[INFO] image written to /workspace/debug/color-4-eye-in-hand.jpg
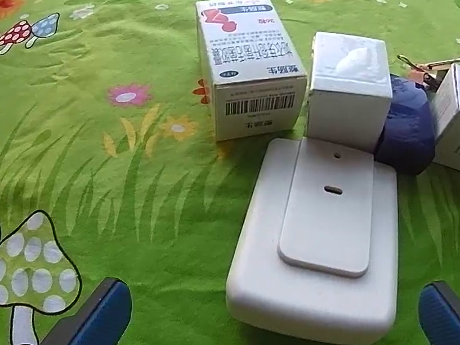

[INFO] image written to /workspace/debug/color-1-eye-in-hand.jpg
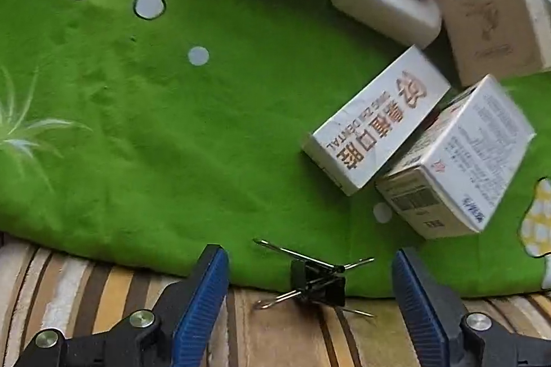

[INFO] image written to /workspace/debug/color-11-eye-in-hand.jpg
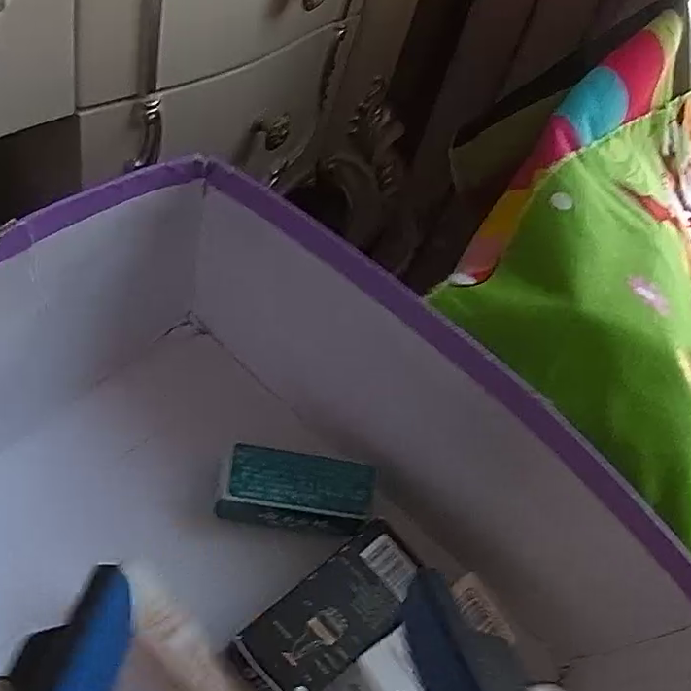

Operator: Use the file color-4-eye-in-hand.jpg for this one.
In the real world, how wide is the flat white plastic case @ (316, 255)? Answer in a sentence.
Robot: From the image, the width of the flat white plastic case @ (316, 255) is estimated at 0.060 meters.
